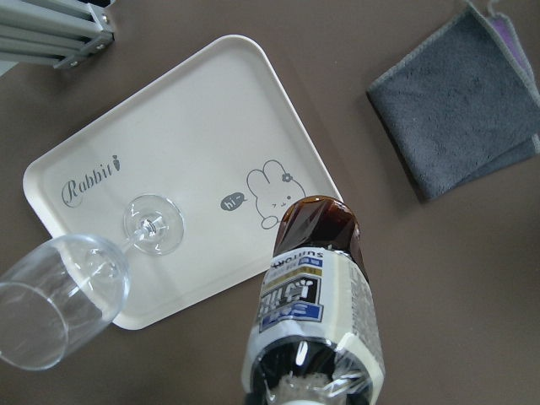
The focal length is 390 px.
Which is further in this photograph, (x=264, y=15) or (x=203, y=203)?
(x=203, y=203)

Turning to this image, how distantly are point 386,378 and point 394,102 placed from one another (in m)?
0.310

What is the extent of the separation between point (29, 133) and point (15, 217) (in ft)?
0.345

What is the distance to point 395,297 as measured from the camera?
0.423 metres

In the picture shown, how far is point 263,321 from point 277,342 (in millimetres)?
11

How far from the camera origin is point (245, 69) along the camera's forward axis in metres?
0.381

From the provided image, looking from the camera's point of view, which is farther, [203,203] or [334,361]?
[203,203]

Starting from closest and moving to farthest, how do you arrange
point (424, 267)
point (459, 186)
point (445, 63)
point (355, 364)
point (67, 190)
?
point (355, 364) < point (445, 63) < point (459, 186) < point (424, 267) < point (67, 190)

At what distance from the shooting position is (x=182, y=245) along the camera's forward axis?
0.440 meters

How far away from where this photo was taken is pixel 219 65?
383mm

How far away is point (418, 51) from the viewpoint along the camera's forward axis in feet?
1.140

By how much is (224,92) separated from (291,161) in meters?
0.096

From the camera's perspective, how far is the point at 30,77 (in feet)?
1.356

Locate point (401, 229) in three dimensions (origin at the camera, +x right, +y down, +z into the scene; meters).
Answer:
(0.134, 0.030, 0.403)

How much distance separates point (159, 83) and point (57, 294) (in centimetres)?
23.1

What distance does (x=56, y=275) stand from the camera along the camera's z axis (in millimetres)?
252

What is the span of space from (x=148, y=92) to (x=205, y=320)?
26.5 cm

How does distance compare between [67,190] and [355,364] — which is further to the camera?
[67,190]

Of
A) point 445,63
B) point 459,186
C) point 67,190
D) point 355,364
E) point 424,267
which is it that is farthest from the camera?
point 67,190

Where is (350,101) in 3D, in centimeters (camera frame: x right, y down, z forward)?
(7.7, -9.6, 37.7)

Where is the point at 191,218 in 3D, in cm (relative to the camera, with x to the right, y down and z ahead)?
(-8.7, 1.9, 43.0)

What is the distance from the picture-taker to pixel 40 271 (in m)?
0.249

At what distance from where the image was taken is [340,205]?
0.584ft
